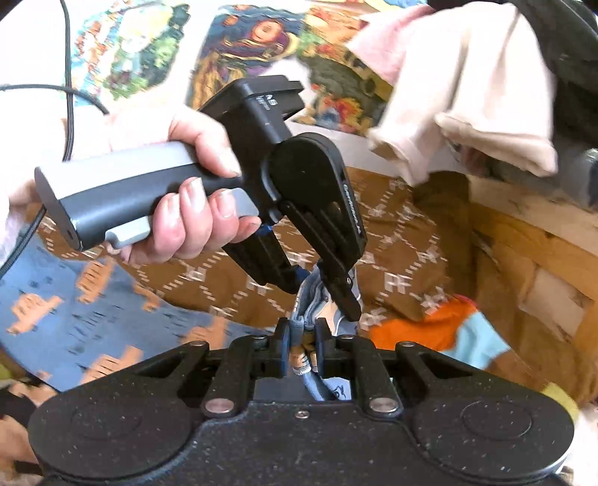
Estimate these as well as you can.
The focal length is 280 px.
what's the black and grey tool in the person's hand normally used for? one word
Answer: gripping
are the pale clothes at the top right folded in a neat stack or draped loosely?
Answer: they're draped loosely and hanging down.
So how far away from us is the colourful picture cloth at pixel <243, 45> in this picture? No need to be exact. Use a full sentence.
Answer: The camera is separated from the colourful picture cloth at pixel <243, 45> by 0.56 meters.
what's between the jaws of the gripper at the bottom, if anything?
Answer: a bunched-up bluish patterned cloth
